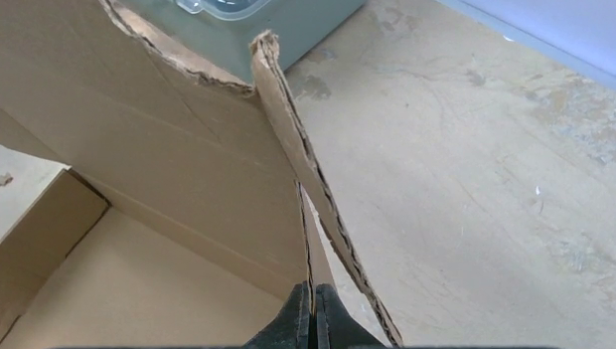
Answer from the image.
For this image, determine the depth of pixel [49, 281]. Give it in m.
0.375m

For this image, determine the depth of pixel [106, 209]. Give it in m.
0.403m

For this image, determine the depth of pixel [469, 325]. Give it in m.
0.318m

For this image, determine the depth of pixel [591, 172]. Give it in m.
0.373m

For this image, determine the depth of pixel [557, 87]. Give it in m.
0.425m

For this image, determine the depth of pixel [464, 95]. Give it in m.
0.433m

